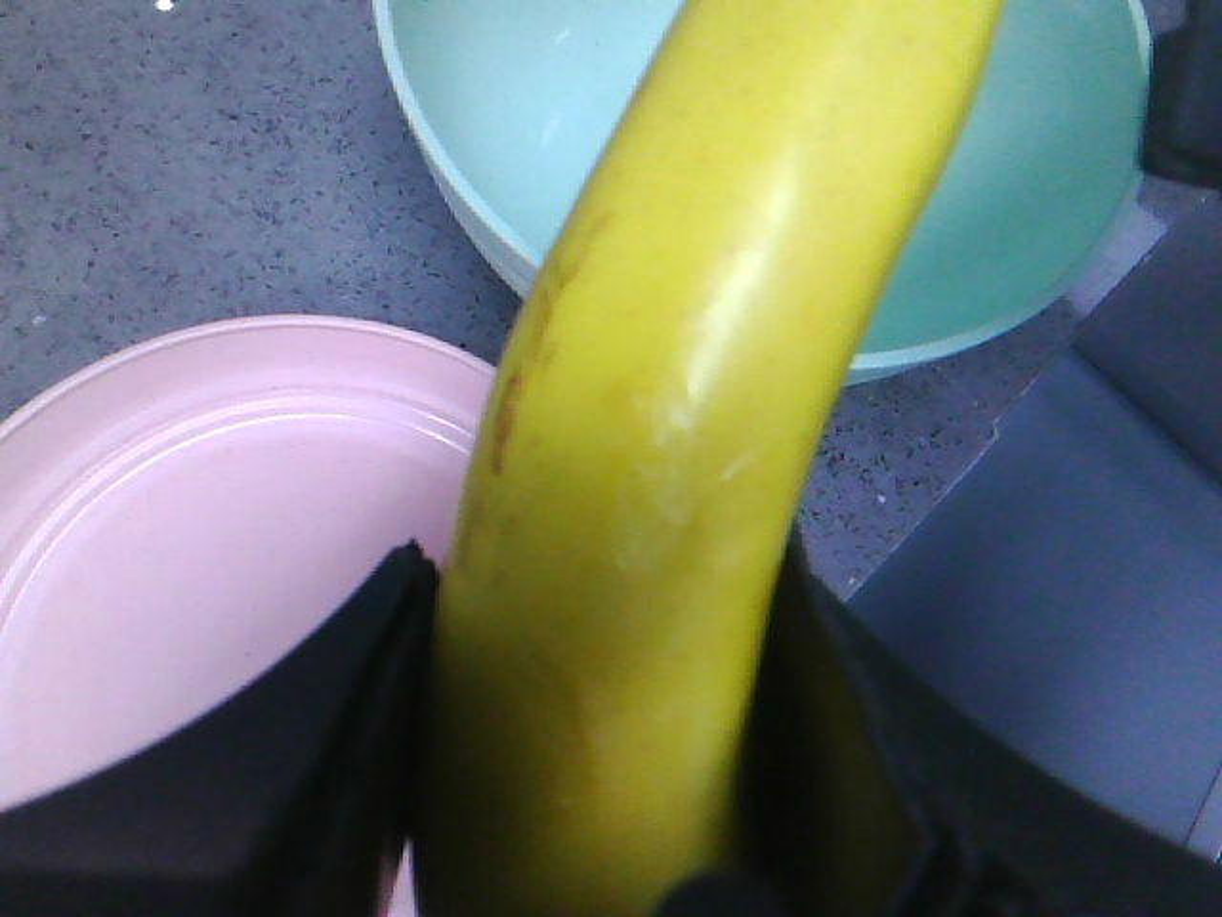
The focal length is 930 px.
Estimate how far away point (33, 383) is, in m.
0.275
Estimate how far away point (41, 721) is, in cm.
24.3
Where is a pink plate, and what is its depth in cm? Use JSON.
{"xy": [210, 486], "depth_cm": 26.6}
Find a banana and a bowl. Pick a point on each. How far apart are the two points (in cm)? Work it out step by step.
Banana: pixel (694, 319), depth ≈ 9.5 cm
Bowl: pixel (516, 90), depth ≈ 29.3 cm
Offset in the image plane ≈ 9.9 cm
Depth offset = 29.3 − 9.5 = 19.8 cm
Distance = √(offset in the image plane² + depth offset²) = √(9.9² + 19.8²) = 22.1 cm
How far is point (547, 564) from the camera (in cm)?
9.5
